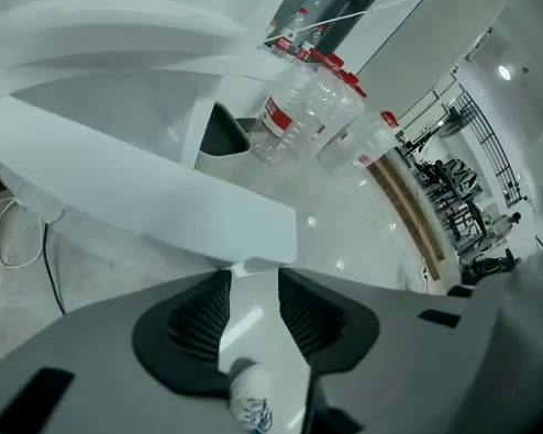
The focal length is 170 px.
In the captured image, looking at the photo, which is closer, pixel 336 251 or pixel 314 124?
pixel 314 124

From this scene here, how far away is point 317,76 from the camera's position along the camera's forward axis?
0.448 m

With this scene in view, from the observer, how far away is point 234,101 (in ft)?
1.758

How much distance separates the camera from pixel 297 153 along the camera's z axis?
879 millimetres

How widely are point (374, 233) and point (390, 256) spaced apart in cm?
23.0

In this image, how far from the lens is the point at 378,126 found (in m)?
0.787

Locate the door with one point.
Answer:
[137, 188]

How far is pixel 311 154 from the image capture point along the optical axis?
946 millimetres

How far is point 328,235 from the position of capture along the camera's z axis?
2.535ft

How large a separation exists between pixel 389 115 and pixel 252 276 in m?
1.080

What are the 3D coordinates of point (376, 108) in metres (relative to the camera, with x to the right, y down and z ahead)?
(0.728, -0.691, 0.889)

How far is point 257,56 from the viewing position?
418mm

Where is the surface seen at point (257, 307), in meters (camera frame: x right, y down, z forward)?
(-0.035, 0.265, 0.466)

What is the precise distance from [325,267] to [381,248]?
62.5 centimetres

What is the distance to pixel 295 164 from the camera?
882 mm

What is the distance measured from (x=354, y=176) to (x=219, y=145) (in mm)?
1196

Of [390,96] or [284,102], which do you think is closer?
[284,102]
